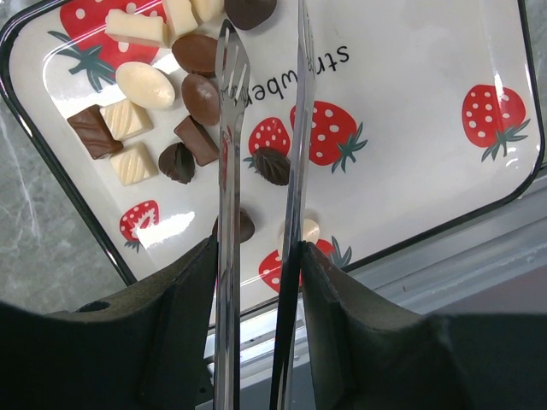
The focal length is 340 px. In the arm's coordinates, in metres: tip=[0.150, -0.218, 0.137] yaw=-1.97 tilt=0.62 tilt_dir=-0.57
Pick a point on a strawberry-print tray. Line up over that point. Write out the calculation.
Strawberry-print tray: at (428, 141)
Spot straight below the gripper: (247, 187)
Offset right in the image ≈ 0.146 m
Offset up in the image ≈ 0.038 m
Image right, in the arm's axes = (cos(yaw), sin(yaw)) = (cos(-1.97), sin(-1.97)) = (-0.389, -0.921)
Image up, in the arm's axes = (-sin(yaw), cos(yaw)) = (0.921, -0.389)
Move = offset right * image right + offset up * image up = 0.146 * (-0.389, -0.921) + 0.038 * (0.921, -0.389) = (-0.022, -0.149) m
Target = tip + move = (0.150, -0.218) + (-0.022, -0.149) = (0.128, -0.367) m
Distance to move = sqrt((-0.022)^2 + (-0.149)^2) = 0.151 m
Lined up before moving (within 0.02 m)? 0.151 >= 0.02, so no
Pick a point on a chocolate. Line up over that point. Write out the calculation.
Chocolate: at (88, 123)
Spot straight below the gripper: (247, 187)
Offset right in the image ≈ -0.111 m
Offset up in the image ≈ 0.051 m
Image right, in the arm's axes = (cos(yaw), sin(yaw)) = (cos(-1.97), sin(-1.97)) = (-0.389, -0.921)
Image up, in the arm's axes = (-sin(yaw), cos(yaw)) = (0.921, -0.389)
Move = offset right * image right + offset up * image up = -0.111 * (-0.389, -0.921) + 0.051 * (0.921, -0.389) = (0.090, 0.082) m
Target = tip + move = (0.150, -0.218) + (0.090, 0.082) = (0.240, -0.136) m
Distance to move = sqrt(0.090^2 + 0.082^2) = 0.122 m
Lined up before moving (within 0.02 m)? 0.122 >= 0.02, so no
